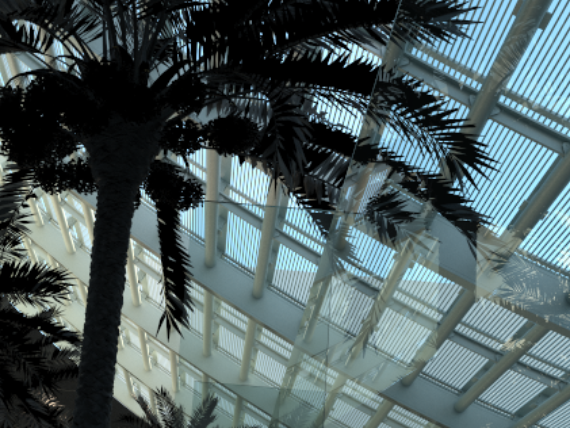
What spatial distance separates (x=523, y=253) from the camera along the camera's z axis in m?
1.47

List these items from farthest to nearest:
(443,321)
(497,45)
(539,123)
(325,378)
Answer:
(325,378)
(443,321)
(497,45)
(539,123)

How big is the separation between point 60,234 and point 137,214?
667cm

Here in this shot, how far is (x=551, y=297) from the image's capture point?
1.33 metres

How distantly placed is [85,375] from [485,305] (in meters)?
5.93

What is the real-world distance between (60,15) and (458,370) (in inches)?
223

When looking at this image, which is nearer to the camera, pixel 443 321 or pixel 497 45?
pixel 497 45

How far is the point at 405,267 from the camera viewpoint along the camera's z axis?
243cm

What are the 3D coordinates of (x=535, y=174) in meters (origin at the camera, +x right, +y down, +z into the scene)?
(0.30, -0.05, 1.45)

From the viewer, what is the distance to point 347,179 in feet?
12.7

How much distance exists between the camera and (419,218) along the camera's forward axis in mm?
2314

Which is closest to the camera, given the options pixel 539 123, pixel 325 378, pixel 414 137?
pixel 539 123

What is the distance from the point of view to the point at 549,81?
1.44 m

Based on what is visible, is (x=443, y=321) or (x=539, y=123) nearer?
(x=539, y=123)

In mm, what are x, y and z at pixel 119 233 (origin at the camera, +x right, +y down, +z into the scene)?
(-1082, 133, 7693)

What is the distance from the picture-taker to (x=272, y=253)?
413 centimetres

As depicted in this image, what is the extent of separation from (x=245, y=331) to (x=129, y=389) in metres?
32.9

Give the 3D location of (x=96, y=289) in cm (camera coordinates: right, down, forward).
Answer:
(-121, 49, 753)

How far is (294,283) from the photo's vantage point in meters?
4.10

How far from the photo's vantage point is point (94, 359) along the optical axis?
735 cm

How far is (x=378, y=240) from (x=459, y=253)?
1.04 meters

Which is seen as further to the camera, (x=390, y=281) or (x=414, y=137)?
(x=390, y=281)

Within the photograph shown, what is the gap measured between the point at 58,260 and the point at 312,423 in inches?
895
